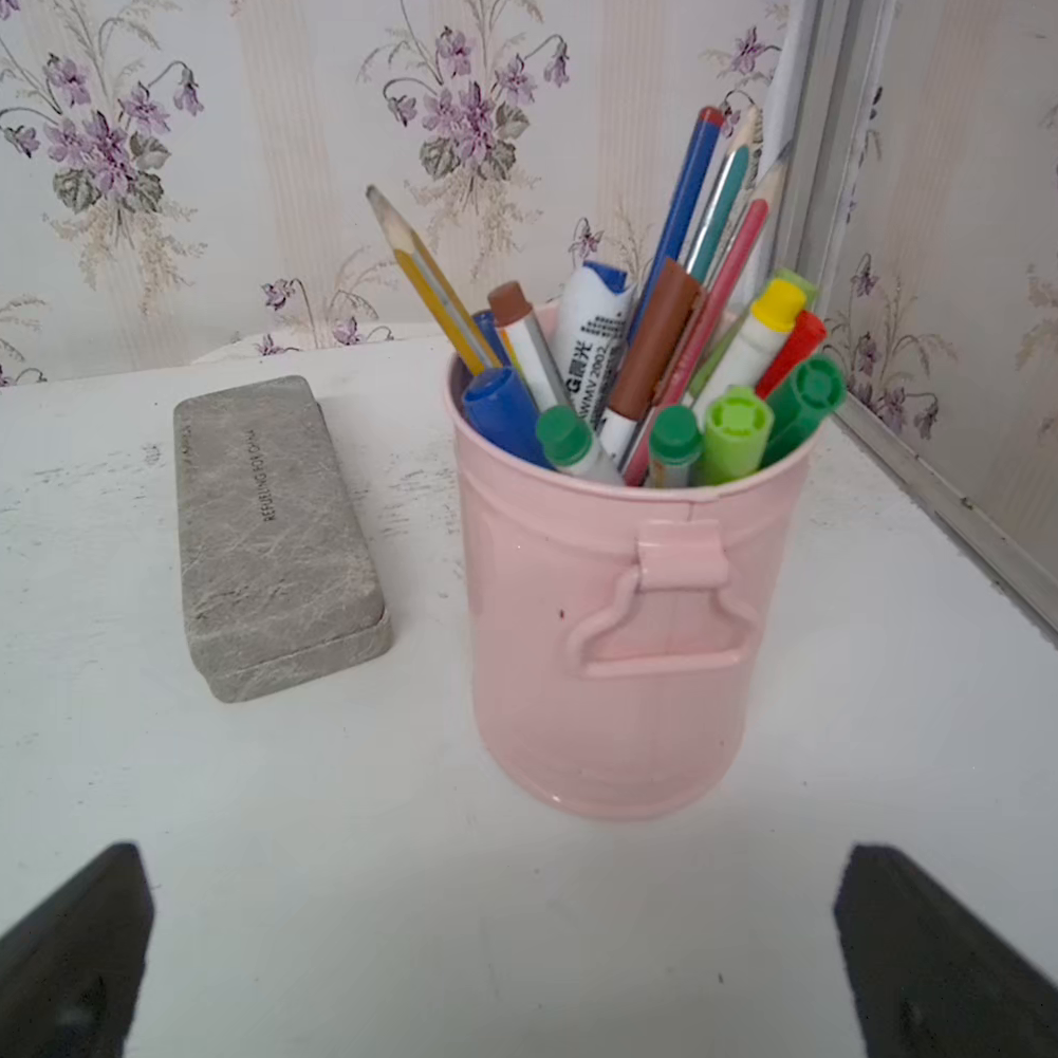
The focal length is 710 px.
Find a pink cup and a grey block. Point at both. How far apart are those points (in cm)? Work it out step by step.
Pink cup: at (615, 580), depth: about 16.6 cm
Grey block: at (283, 607), depth: about 24.3 cm
Difference across the image: about 10.1 cm
Depth difference = 24.3 - 16.6 = 7.7 cm
Total distance = sqrt(difference across the image^2 + depth difference^2) = sqrt(10.1^2 + 7.7^2) = 12.7 cm
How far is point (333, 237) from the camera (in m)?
0.468
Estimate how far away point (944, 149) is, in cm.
41.0
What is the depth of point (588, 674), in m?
0.179
